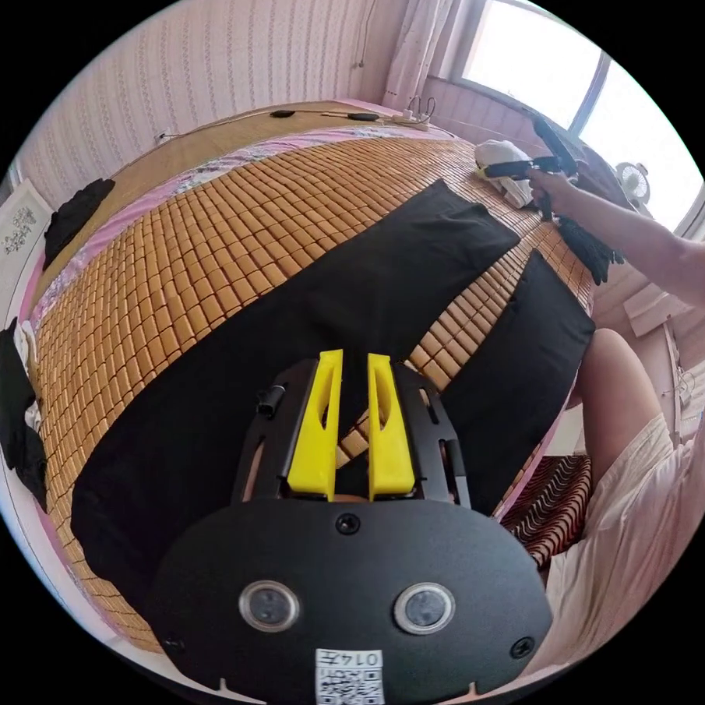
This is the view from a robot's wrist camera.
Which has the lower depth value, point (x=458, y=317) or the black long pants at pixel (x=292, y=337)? black long pants at pixel (x=292, y=337)
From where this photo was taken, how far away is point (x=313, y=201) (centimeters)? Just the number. 36.2
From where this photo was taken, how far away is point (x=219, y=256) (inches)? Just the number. 11.4
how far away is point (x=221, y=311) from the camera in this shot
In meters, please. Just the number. 0.255
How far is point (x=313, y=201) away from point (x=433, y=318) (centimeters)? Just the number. 31.8
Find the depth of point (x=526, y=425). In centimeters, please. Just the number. 23.8
